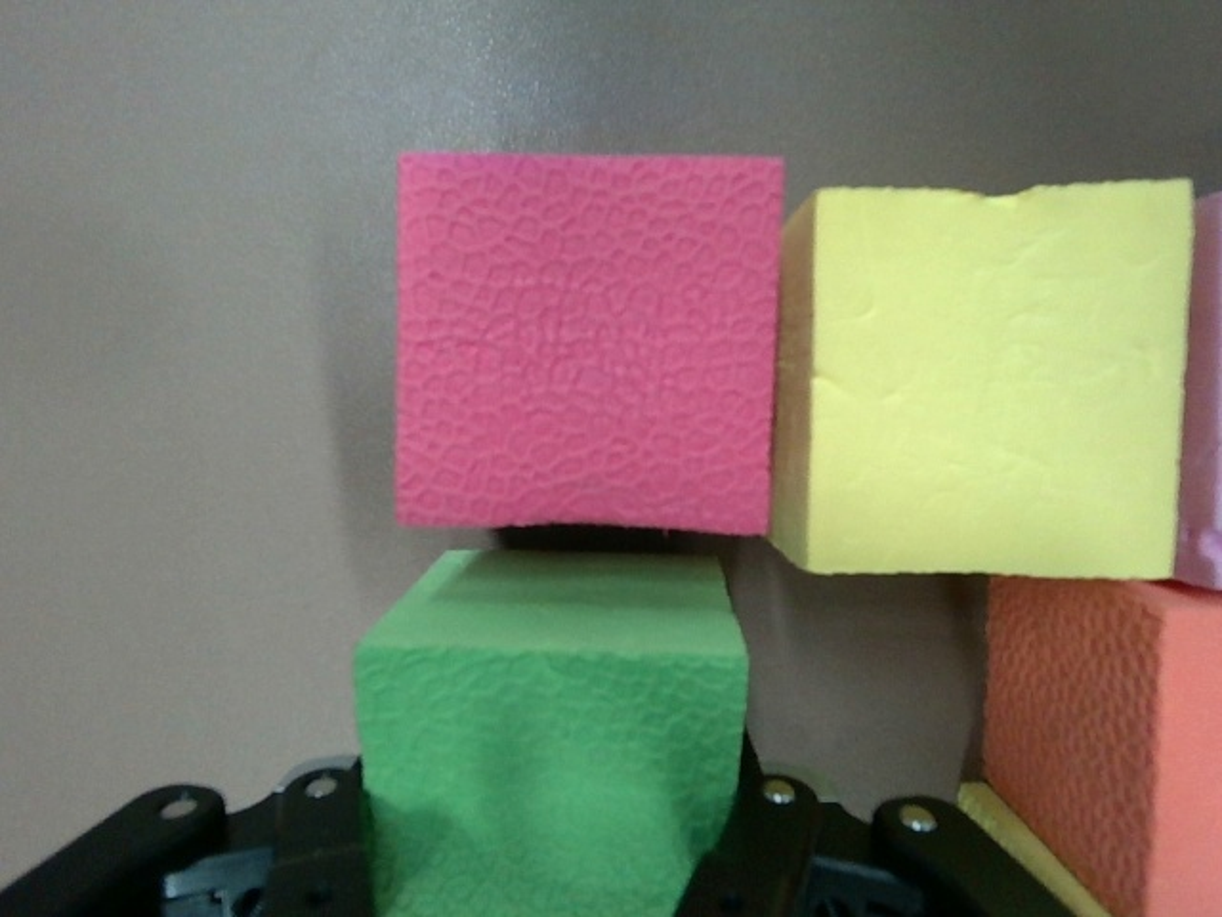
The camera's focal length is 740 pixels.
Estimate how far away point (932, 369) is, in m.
0.116
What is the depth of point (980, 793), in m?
0.175
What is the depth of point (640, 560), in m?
0.157
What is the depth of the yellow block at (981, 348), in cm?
11.5
